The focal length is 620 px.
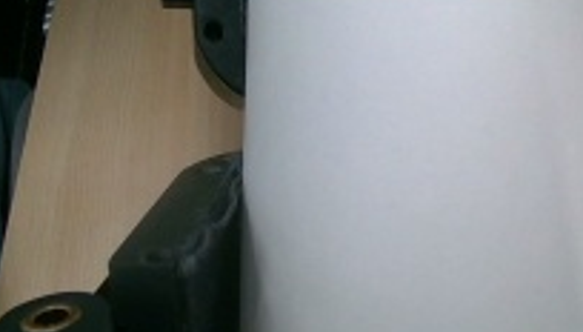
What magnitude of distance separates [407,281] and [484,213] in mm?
10

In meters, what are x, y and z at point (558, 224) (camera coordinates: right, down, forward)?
(0.027, 0.006, 0.060)

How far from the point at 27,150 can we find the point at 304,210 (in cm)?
26.1

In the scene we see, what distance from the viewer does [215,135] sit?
27.1 centimetres

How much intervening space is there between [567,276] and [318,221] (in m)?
0.026

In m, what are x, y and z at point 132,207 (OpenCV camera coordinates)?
(-0.063, 0.017, 0.265)

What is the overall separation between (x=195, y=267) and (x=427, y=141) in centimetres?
2.7

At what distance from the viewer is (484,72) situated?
0.211 feet

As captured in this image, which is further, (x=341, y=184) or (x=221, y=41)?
(x=221, y=41)

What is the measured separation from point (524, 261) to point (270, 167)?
0.031m

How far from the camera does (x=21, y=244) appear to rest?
10.65 inches

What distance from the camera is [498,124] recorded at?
2.46 inches

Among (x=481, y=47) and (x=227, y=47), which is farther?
(x=227, y=47)

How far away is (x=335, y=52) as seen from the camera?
0.229ft

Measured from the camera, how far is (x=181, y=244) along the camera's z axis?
6.8 centimetres

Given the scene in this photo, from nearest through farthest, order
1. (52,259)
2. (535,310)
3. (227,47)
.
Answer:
(535,310)
(227,47)
(52,259)

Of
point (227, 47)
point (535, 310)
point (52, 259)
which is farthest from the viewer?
point (52, 259)

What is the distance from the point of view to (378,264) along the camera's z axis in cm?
6.1

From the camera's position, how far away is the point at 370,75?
0.220 feet

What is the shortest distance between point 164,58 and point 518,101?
259 mm

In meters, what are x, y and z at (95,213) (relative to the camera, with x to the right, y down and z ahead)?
(-0.079, 0.019, 0.269)

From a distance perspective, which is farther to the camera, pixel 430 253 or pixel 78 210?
pixel 78 210

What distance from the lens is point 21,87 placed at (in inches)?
13.98
